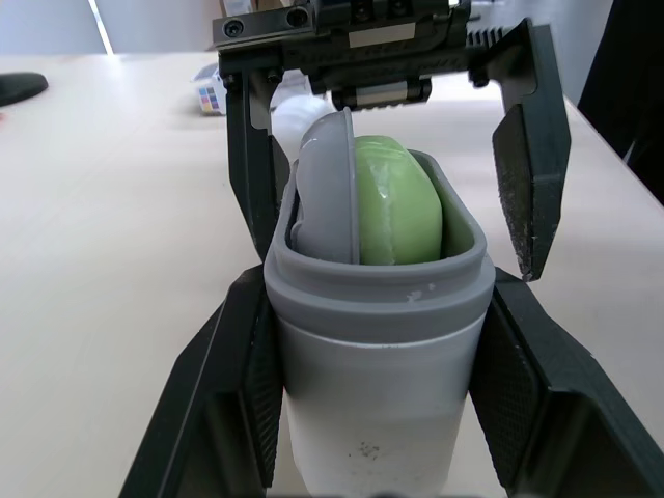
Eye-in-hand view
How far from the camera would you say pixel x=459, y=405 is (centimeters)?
About 8.2 cm from the camera.
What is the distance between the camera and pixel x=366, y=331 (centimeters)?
I'd say 6.3 cm.
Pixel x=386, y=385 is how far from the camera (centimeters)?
Its depth is about 6.8 cm.
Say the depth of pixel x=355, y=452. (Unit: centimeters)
I'd estimate 8.1 cm.
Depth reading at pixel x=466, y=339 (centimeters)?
I'd estimate 6.9 cm.
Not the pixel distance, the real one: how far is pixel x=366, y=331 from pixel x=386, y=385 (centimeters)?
It comes to 1.2 cm.
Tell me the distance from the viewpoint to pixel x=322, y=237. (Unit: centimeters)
Estimated at 7.2 cm.
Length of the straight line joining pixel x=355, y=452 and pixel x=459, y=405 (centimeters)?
That's roughly 2.3 cm.
